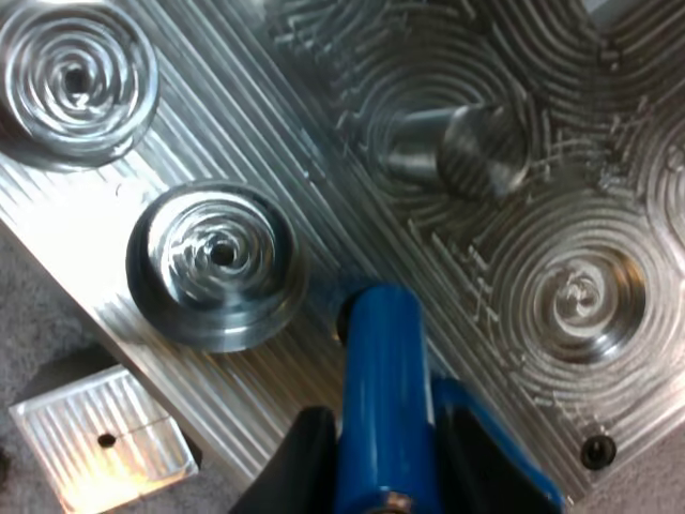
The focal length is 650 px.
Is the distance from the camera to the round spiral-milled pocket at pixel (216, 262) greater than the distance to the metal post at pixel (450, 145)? Yes.
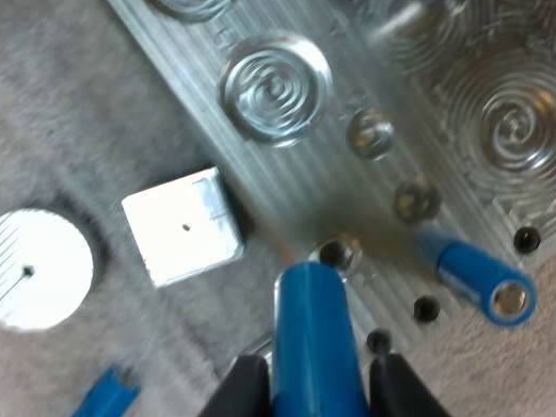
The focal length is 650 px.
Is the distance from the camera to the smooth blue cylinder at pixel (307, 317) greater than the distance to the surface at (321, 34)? No.
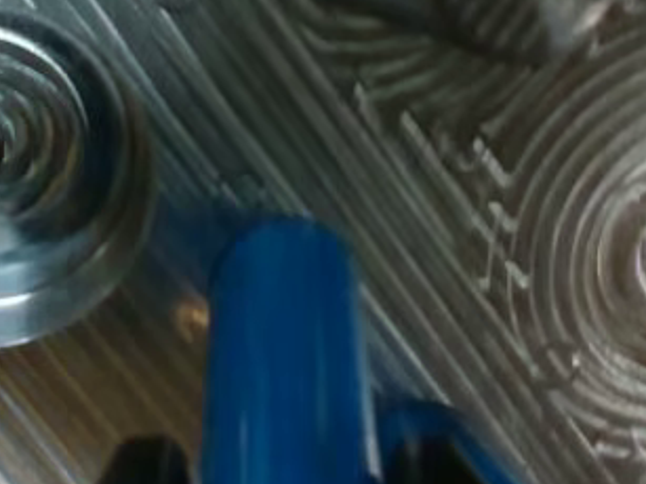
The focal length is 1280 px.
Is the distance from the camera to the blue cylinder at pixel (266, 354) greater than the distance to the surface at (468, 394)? No.
